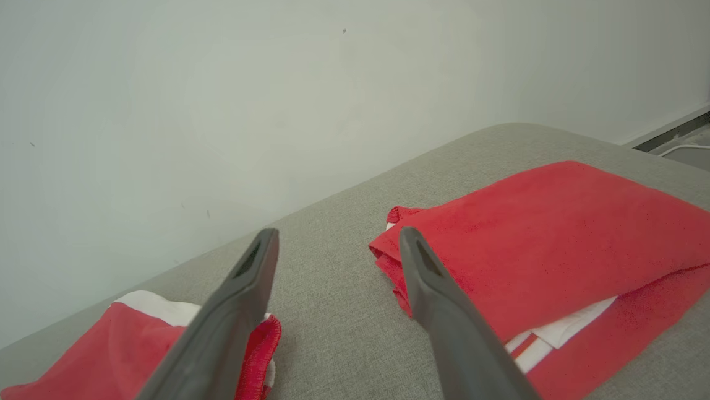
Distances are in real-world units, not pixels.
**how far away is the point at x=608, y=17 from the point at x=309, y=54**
About 0.610 m.

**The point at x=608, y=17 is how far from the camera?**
About 0.604 m.

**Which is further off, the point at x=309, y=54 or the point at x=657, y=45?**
The farther one is the point at x=657, y=45.

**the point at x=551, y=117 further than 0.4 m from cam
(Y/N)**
Y

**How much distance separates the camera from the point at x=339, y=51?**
Close to 0.519 m.

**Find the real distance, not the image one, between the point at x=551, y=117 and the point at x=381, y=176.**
The distance is about 0.475 m.

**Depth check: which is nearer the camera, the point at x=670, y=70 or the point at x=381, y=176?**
Going with the point at x=381, y=176.

